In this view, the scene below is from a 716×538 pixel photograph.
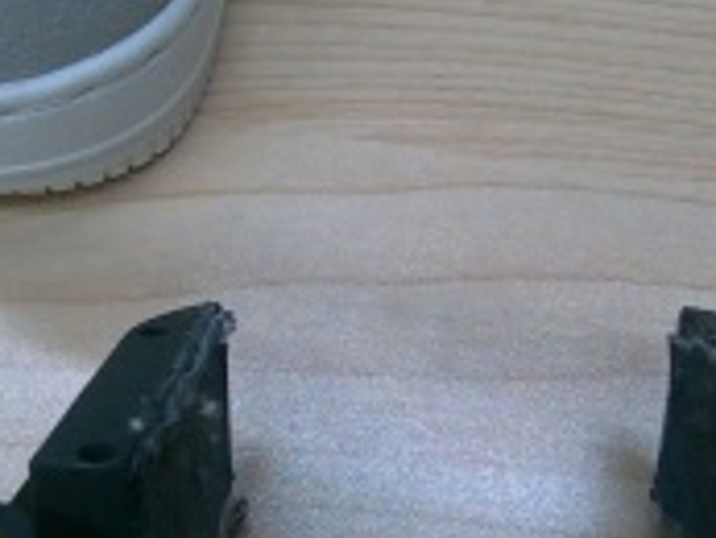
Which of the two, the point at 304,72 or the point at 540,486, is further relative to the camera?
the point at 304,72

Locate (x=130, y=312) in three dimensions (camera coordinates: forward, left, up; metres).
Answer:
(0.120, 0.030, -0.006)

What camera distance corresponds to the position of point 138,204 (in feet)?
0.43

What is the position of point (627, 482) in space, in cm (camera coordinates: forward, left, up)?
(10.7, -3.3, -2.6)

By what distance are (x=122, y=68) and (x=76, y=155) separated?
0.01 meters

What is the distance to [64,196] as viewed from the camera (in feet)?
0.43

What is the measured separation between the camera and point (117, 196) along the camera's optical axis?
131mm

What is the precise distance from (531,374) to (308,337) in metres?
0.03

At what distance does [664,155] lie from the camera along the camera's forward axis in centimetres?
13.5

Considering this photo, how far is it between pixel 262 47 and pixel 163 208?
35 millimetres

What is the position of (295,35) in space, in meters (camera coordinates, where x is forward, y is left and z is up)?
(0.150, 0.010, 0.038)

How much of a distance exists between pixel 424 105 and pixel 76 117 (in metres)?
0.05

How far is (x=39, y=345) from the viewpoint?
0.12m

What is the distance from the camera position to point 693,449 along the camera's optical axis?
0.09 m

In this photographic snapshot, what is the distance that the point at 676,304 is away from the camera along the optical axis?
121 millimetres

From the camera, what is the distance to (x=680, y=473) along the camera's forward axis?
0.291ft

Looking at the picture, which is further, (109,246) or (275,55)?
(275,55)

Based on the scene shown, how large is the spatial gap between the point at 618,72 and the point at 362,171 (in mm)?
46

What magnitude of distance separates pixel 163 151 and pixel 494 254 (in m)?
0.05

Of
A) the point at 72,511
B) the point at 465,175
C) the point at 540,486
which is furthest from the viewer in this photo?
the point at 465,175

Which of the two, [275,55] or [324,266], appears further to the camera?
[275,55]

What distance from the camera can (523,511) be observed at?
0.10m

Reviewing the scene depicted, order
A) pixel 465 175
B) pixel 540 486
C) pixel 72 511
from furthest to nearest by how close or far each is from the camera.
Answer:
pixel 465 175
pixel 540 486
pixel 72 511
